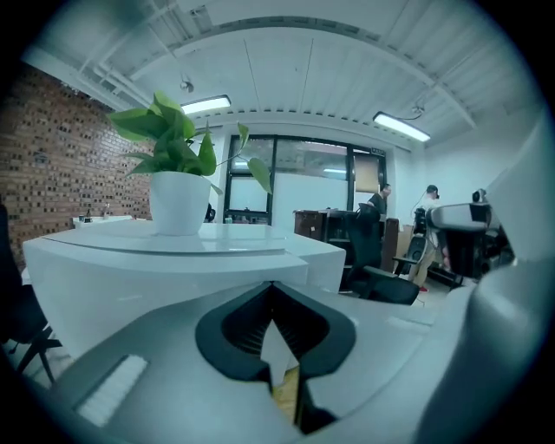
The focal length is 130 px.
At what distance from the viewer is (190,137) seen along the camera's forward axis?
0.156m

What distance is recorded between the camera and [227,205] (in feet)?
8.593

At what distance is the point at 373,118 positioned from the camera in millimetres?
1318

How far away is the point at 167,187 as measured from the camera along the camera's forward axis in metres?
0.134

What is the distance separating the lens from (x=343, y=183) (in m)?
2.536

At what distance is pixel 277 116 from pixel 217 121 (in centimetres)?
119.9

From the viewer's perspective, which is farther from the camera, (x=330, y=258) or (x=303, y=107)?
(x=303, y=107)

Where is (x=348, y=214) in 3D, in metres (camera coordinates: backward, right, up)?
(-1.081, 0.653, 0.051)

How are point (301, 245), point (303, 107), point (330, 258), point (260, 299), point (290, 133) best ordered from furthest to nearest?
point (290, 133) → point (303, 107) → point (301, 245) → point (330, 258) → point (260, 299)

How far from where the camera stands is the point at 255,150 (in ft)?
8.425

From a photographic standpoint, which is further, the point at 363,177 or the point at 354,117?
the point at 363,177

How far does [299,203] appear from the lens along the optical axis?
2.596 meters

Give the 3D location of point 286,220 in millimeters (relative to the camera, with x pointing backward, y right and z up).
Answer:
(-2619, 234, -8)

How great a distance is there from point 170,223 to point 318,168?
2825mm

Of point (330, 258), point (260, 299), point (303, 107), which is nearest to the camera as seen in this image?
point (260, 299)

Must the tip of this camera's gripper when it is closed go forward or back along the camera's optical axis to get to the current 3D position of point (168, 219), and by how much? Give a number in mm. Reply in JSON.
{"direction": "forward", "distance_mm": 34}

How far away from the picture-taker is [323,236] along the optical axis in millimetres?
1342

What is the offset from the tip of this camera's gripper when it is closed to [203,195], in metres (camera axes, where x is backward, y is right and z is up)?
(-0.067, -0.113, 0.090)

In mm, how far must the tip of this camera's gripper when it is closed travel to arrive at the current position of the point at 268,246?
60

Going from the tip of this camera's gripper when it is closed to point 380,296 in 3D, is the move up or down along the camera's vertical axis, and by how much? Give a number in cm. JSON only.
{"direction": "down", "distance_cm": 49.0}

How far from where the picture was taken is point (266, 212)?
2599 millimetres

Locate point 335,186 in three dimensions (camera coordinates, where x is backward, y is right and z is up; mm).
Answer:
(-2550, 1255, 699)

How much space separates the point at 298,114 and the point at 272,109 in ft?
1.634

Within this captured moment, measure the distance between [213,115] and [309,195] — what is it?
2599 millimetres

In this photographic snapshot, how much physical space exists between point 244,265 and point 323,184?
2765 millimetres

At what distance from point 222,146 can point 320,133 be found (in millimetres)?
1959

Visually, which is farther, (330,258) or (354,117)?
(354,117)
